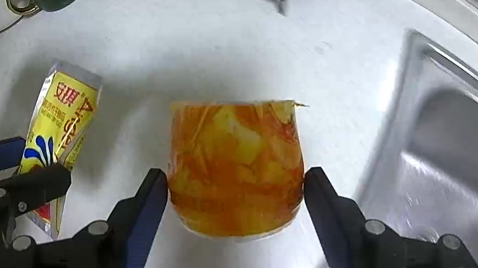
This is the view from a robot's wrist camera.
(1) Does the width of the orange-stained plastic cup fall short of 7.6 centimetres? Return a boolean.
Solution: true
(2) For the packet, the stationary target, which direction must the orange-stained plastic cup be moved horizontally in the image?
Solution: left
